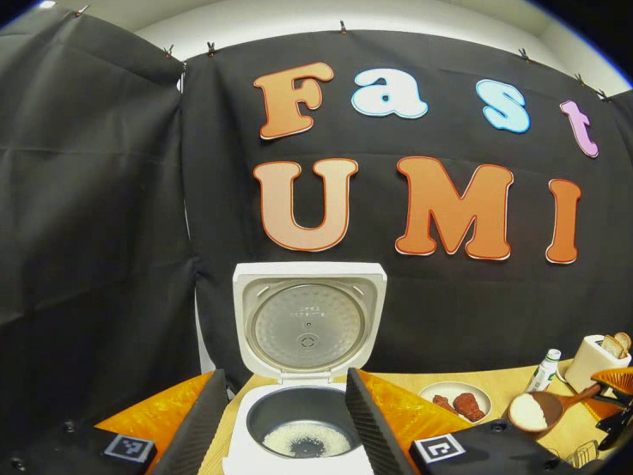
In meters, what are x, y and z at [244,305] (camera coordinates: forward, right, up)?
(0.410, -0.113, -0.121)

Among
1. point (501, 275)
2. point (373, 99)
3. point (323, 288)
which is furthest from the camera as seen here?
point (373, 99)

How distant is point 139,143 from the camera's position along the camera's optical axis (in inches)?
26.94

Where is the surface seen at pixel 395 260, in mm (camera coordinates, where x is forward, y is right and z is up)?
(751, 224, -70)

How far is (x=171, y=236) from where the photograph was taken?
847mm

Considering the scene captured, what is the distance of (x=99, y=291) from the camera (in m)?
0.522

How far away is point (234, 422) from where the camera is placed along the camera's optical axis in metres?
0.463

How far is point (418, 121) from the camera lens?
703mm

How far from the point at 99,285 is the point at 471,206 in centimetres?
100.2

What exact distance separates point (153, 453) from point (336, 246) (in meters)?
0.774

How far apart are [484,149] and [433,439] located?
31.99 inches

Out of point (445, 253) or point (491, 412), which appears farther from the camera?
point (445, 253)

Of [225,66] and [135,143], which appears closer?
[135,143]

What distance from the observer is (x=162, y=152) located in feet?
2.643

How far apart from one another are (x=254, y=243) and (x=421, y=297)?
0.585 metres

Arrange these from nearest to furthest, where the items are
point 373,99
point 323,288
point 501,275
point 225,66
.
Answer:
1. point 323,288
2. point 501,275
3. point 373,99
4. point 225,66

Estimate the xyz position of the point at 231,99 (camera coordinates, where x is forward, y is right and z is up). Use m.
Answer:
(0.887, -0.298, 0.604)

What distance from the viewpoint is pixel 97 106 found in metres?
0.500

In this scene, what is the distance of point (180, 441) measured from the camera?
62 millimetres

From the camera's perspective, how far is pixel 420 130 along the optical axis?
27.72 inches

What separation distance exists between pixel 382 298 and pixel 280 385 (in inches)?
10.44

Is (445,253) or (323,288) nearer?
(323,288)

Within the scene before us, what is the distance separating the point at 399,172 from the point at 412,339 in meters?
0.547
